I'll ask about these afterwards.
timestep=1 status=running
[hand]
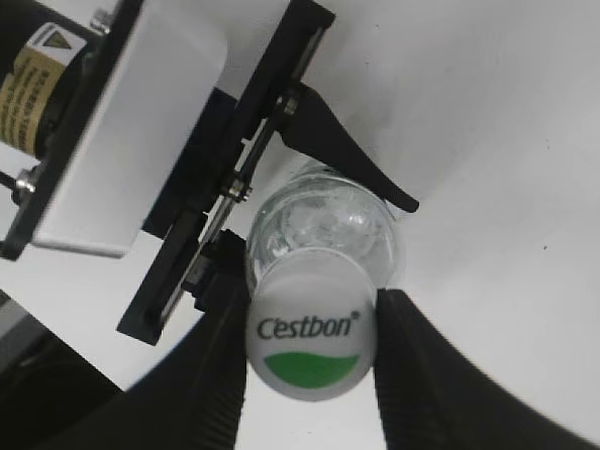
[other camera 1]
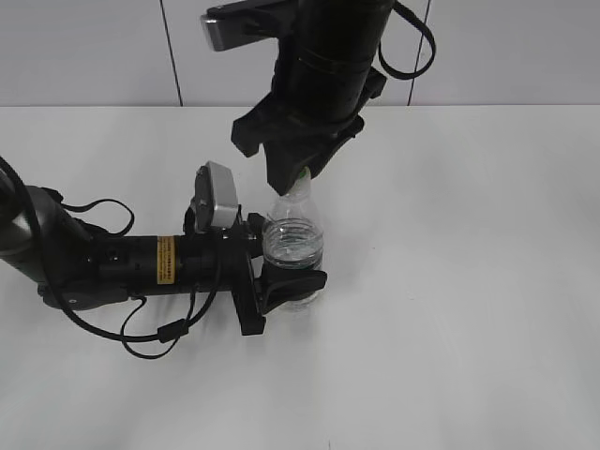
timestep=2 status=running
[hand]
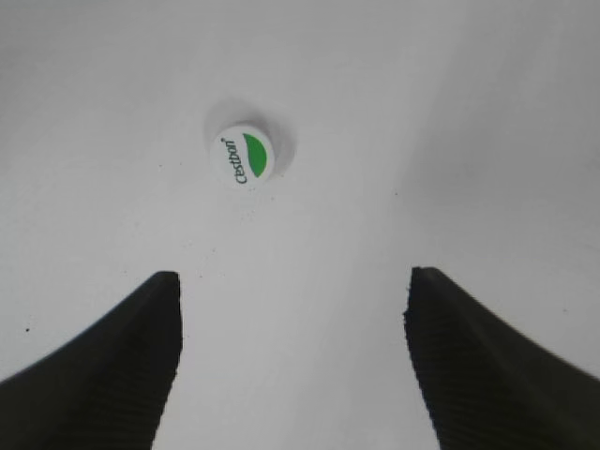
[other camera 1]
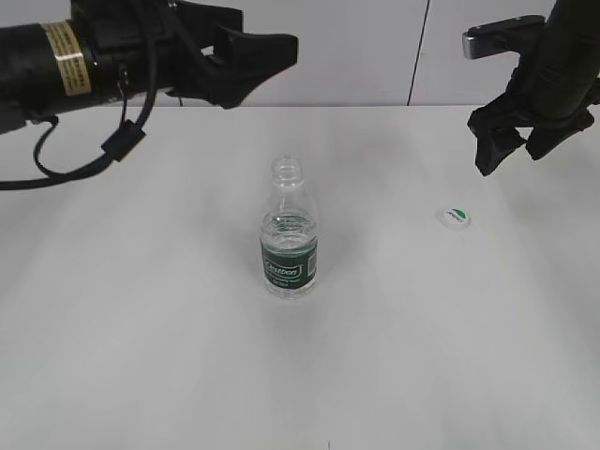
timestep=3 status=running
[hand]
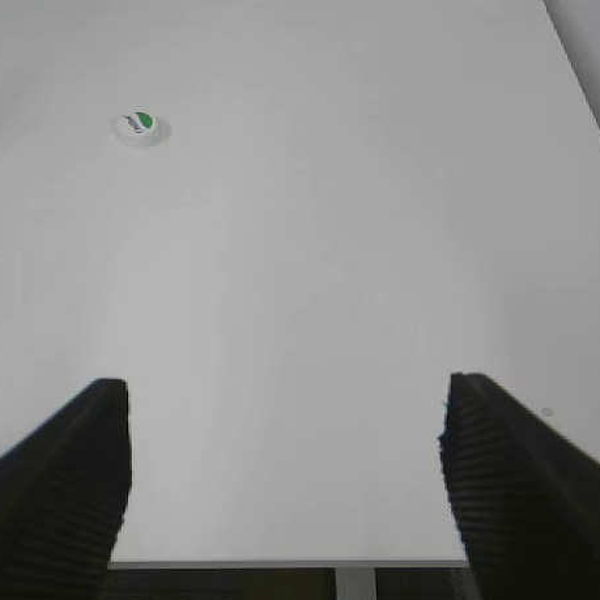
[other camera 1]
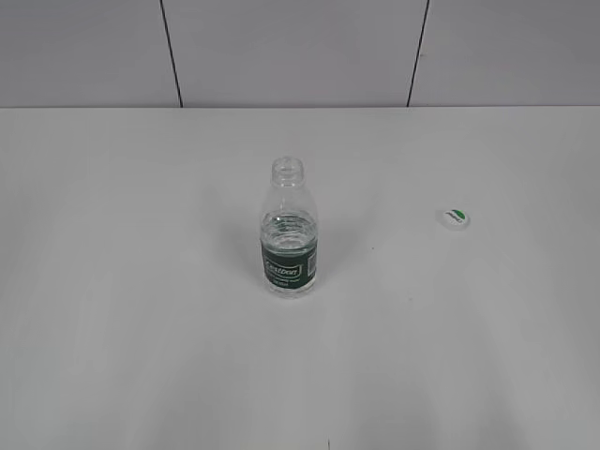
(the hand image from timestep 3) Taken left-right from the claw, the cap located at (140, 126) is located 0.107 metres left.
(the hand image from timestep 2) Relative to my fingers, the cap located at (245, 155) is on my left.
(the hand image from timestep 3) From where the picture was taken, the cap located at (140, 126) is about 0.484 metres away.
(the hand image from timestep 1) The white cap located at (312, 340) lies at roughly 0.108 metres from the camera.
